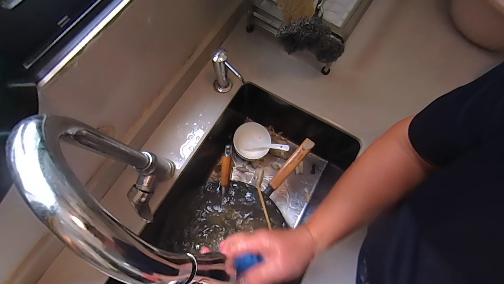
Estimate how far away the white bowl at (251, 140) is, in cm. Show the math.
Edges: (250, 122), (250, 161)
Actual size ~ 12.6 cm
Apparent size = 161 - 122 = 39 px
Focal length ~ 210 px
Distance = focal length * actual size / apparent size = 210 * 12.6 / 39 = 67.8 cm
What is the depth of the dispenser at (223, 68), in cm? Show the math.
Edges: (219, 48), (243, 84)
Actual size ~ 10.3 cm
Apparent size = sqrt((243 - 219)**2 + (84 - 48)**2) = 43 px
Distance = focal length * actual size / apparent size = 210 * 10.3 / 43 = 50.3 cm
